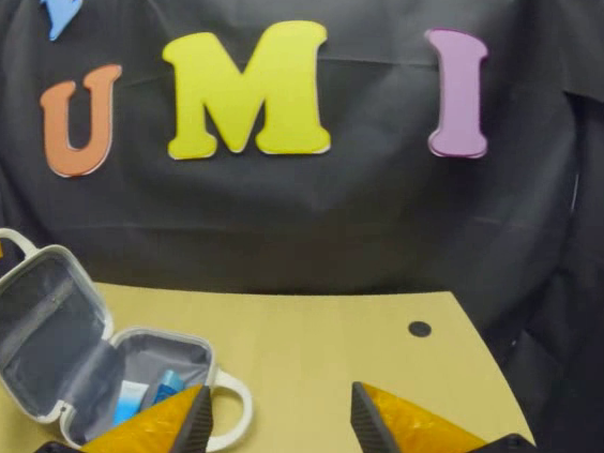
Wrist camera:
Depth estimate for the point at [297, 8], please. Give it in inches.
~24.5 in
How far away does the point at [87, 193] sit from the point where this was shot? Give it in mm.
~762 mm
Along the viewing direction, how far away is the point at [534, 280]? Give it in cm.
~84.1 cm
